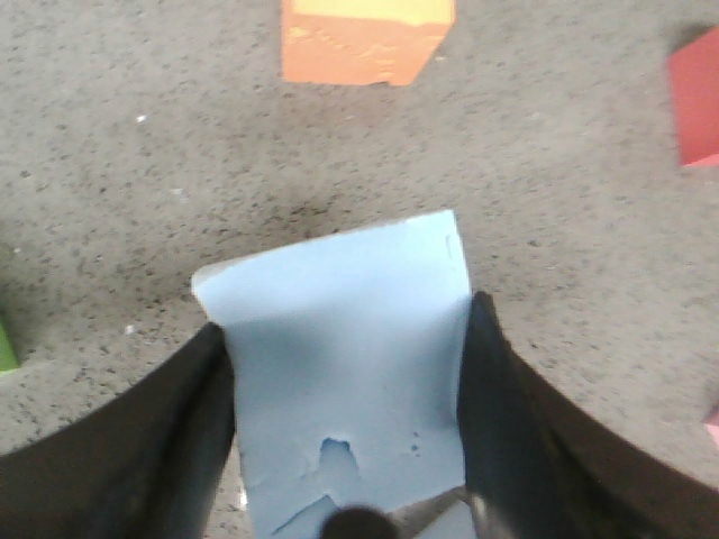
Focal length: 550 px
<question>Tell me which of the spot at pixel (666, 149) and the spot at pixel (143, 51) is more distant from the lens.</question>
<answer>The spot at pixel (666, 149).</answer>
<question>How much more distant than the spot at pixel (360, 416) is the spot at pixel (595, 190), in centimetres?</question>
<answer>16.5 centimeters.</answer>
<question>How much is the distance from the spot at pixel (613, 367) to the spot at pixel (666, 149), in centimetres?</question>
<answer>11.9 centimeters.</answer>
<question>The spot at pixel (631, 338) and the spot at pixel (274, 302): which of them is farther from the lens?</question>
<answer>The spot at pixel (631, 338).</answer>
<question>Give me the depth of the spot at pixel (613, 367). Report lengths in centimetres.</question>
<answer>27.4 centimeters.</answer>
